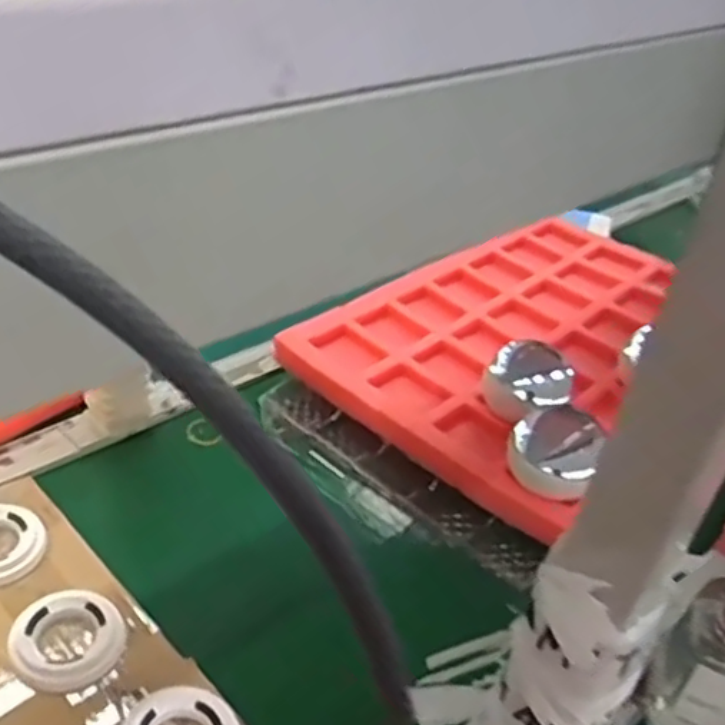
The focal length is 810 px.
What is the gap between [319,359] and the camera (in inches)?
29.83

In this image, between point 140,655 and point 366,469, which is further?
point 366,469

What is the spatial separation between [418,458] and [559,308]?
32.2 centimetres

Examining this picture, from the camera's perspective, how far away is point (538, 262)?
995 millimetres

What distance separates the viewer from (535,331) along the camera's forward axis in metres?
0.90

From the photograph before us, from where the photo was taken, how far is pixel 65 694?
48.9cm

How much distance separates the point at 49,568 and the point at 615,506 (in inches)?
16.13

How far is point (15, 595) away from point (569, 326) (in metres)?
0.62

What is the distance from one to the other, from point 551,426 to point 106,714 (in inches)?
14.80

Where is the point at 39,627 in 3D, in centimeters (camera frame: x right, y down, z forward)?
(-21.2, 17.4, 51.9)

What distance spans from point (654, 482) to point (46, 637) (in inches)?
15.44

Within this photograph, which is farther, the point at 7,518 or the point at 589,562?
the point at 7,518

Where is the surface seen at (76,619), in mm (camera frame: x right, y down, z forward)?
(-192, 173, 532)

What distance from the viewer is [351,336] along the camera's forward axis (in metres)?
0.81

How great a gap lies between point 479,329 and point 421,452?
0.704 feet

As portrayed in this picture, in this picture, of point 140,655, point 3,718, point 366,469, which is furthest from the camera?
point 366,469

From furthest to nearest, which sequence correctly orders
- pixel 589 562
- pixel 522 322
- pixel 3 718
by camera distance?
1. pixel 522 322
2. pixel 3 718
3. pixel 589 562

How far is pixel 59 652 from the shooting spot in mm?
509

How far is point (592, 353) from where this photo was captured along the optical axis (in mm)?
873

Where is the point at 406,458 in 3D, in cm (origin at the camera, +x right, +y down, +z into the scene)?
(3.8, 8.5, 71.3)

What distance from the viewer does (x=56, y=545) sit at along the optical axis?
589 mm

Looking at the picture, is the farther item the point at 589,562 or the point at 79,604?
the point at 79,604

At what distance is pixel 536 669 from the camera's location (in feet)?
1.27
